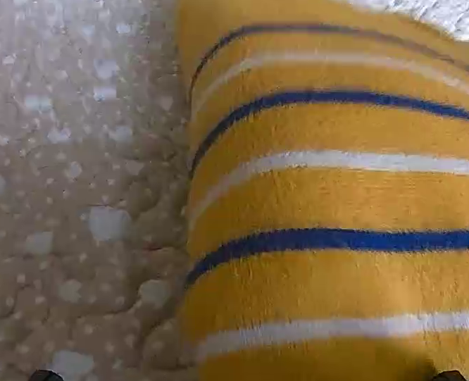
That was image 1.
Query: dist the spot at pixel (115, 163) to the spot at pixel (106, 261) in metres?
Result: 0.05
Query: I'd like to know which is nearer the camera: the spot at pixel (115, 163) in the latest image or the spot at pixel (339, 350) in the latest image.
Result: spot at pixel (339, 350) in the latest image
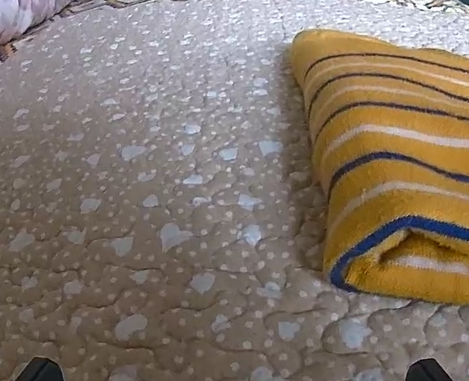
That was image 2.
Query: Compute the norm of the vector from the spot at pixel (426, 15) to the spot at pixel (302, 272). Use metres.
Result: 0.65
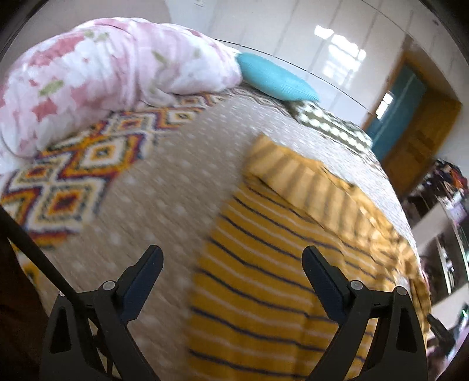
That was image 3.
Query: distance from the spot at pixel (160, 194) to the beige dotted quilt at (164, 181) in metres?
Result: 0.03
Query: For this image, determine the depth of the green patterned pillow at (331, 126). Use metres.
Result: 0.66
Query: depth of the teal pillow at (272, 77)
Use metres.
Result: 0.64
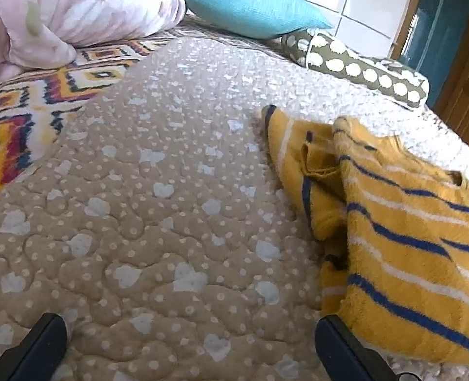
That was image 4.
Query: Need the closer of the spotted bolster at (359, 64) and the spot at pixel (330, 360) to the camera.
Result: spot at pixel (330, 360)
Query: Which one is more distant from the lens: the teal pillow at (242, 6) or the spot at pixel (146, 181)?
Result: teal pillow at (242, 6)
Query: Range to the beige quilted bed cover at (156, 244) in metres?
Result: 0.14
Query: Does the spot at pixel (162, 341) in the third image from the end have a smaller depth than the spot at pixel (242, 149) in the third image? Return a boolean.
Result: True
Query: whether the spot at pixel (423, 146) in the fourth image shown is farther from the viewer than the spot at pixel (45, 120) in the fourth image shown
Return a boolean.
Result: True
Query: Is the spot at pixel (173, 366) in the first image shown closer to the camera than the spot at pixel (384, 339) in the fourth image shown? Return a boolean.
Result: False
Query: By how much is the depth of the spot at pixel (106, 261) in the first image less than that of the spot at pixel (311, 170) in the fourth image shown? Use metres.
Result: 0.04
